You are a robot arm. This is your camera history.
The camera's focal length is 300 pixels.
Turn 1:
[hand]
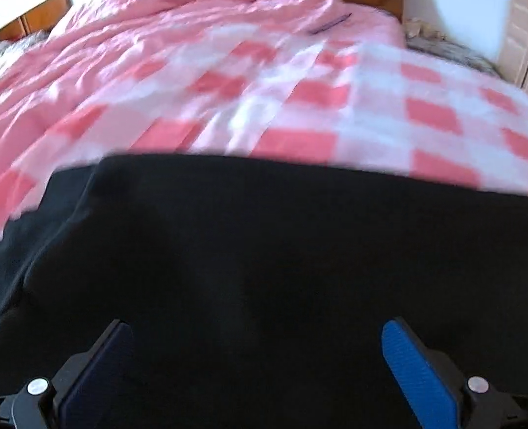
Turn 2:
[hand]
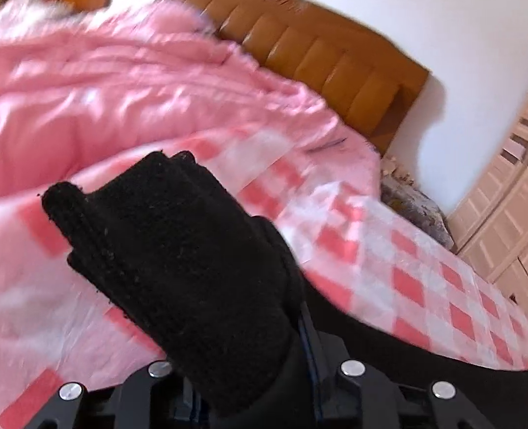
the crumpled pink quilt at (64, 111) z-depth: 13.5 inches
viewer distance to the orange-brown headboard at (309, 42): 56.4 inches
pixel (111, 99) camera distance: 17.5 inches
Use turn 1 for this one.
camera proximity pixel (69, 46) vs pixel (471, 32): pixel (69, 46)
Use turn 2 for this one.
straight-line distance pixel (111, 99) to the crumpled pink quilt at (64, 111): 4.6 inches
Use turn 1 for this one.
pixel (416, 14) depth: 46.0 inches
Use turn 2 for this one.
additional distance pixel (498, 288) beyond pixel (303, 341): 32.2 inches
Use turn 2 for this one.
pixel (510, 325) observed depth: 16.0 inches
